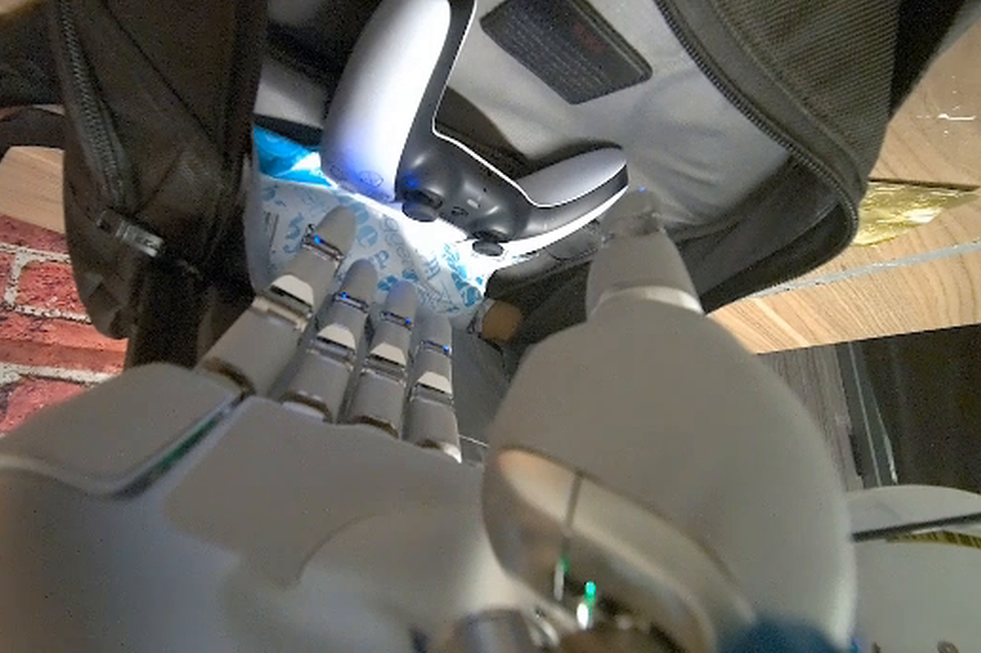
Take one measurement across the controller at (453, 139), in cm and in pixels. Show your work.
True size ~ 14.0 cm
Endpoints: (359, 38), (548, 241)
Size in the image = sqrt((548 - 359)**2 + (241 - 38)**2) = 277 px
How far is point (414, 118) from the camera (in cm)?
16.6
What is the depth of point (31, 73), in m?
0.28
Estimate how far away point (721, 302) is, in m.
0.23
